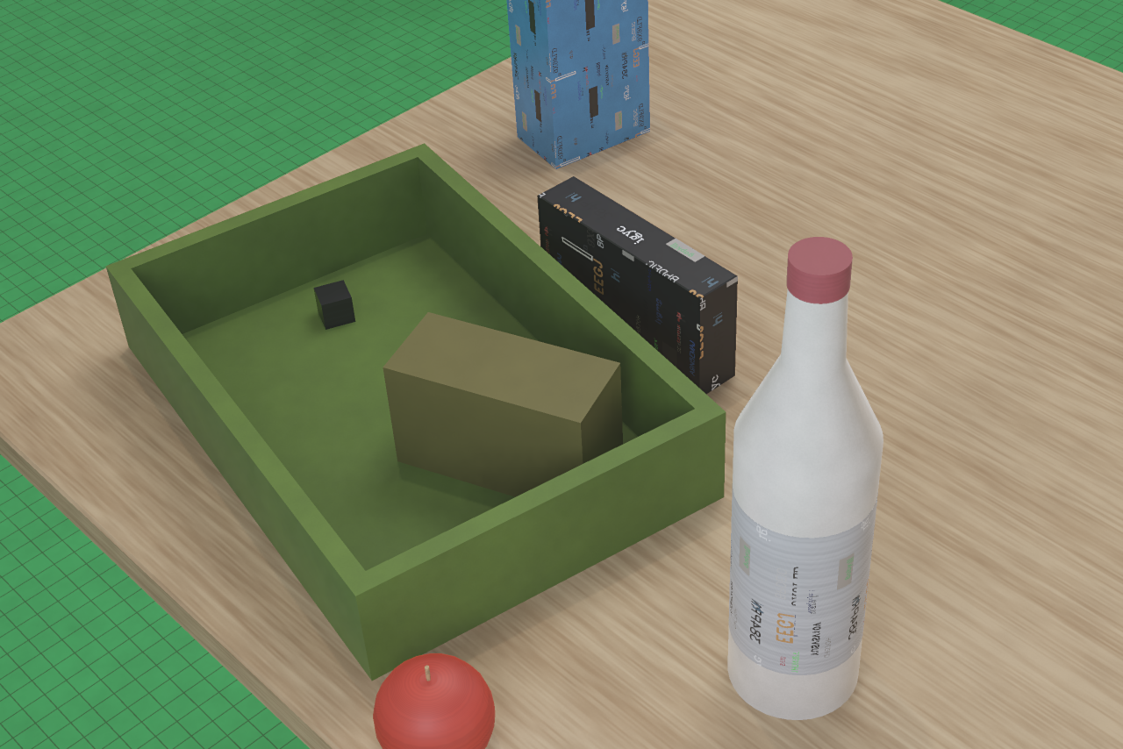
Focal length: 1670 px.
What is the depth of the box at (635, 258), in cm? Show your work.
Physical size ~ 17.9 cm
Edges: (554, 185), (735, 347)
Size in pixels = sqrt((735 - 554)**2 + (347 - 185)**2) = 243 px
Distance = focal length * physical size / size in pixels = 1670 * 17.9 / 243 = 123.0 cm
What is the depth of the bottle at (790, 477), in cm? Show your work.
Physical size ~ 7.4 cm
Edges: (732, 476), (879, 480)
Size in pixels = sqrt((879 - 732)**2 + (480 - 476)**2) = 147 px
Distance = focal length * physical size / size in pixels = 1670 * 7.4 / 147 = 84.1 cm
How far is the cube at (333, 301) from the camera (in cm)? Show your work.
Physical size ~ 3.2 cm
Edges: (329, 283), (340, 325)
Size in pixels = sqrt((340 - 329)**2 + (325 - 283)**2) = 43 px
Distance = focal length * physical size / size in pixels = 1670 * 3.2 / 43 = 124.3 cm
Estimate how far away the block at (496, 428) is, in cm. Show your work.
Physical size ~ 10.2 cm
Edges: (481, 486), (521, 336)
Size in pixels = sqrt((521 - 481)**2 + (486 - 336)**2) = 155 px
Distance = focal length * physical size / size in pixels = 1670 * 10.2 / 155 = 109.9 cm
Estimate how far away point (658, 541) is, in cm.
105.9
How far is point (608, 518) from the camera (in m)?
1.028
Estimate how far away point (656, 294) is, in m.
1.138
